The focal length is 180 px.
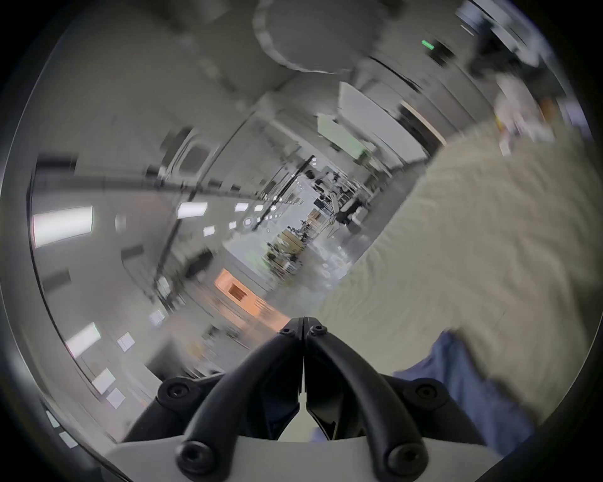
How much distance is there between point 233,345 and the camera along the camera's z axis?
2.233 meters

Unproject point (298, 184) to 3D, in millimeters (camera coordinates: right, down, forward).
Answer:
(-151, -2255, 6873)

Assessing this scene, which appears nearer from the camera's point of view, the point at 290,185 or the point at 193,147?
the point at 193,147

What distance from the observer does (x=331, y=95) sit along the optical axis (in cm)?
535.4

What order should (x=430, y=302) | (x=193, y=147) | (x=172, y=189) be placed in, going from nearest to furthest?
1. (x=430, y=302)
2. (x=193, y=147)
3. (x=172, y=189)

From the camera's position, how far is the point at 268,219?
730.3cm

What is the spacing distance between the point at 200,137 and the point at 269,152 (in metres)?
4.674

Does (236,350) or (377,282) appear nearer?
(377,282)

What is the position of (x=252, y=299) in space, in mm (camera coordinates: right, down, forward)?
(-2051, 2421, 7030)

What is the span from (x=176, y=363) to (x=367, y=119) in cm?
884.6

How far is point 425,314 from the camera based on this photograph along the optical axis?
341 mm

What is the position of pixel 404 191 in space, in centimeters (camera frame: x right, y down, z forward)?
(150.0, -72.8, 225.6)

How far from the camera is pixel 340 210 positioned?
12.953 feet

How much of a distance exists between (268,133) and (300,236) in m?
4.405

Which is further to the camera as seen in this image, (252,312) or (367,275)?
(252,312)

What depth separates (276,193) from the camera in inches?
279.94

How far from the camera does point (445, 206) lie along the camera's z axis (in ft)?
1.704

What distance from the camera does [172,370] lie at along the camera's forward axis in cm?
413.0

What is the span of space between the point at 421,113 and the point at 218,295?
8295mm

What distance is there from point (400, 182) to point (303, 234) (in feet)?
15.243

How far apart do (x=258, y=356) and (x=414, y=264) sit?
0.592m

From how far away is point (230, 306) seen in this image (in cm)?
700.9

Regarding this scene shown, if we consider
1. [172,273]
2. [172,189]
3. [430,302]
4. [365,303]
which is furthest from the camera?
[172,273]
